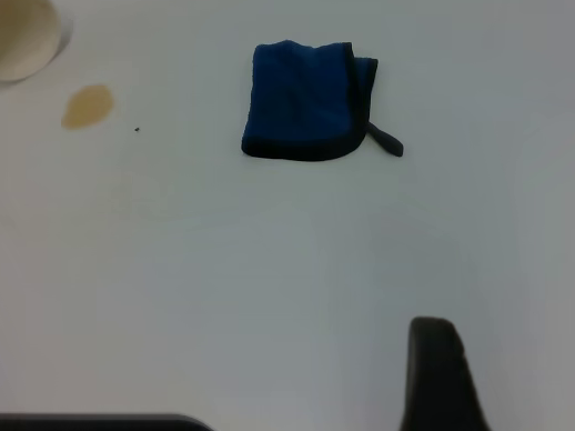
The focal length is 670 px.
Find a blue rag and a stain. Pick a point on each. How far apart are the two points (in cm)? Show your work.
Blue rag: pixel (311, 96), depth ≈ 59.1 cm
Stain: pixel (91, 104), depth ≈ 61.6 cm
Difference in the image plane ≈ 19.9 cm
Depth difference = 61.6 − 59.1 = 2.5 cm
Distance = √(difference in the image plane² + depth difference²) = √(19.9² + 2.5²) = 20.1 cm
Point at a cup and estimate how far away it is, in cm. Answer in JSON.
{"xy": [7, 23], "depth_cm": 62.3}
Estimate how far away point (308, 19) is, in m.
0.660
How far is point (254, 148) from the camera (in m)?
0.573
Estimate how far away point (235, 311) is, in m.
0.500
